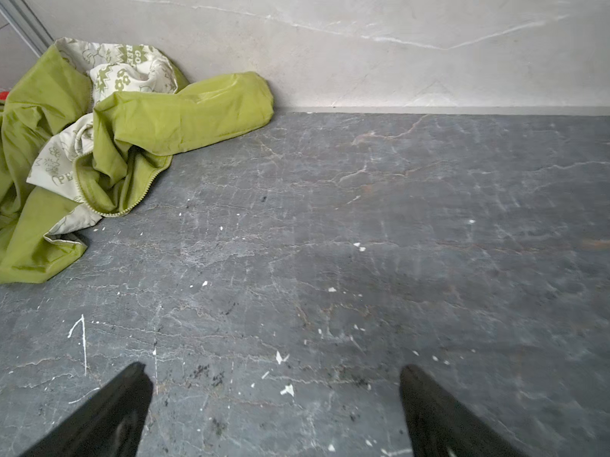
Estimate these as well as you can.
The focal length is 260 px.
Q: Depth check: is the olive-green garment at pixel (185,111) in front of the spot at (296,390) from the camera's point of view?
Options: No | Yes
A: No
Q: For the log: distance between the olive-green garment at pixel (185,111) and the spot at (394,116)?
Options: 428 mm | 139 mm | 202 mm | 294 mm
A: 294 mm
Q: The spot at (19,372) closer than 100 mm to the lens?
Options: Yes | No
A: No
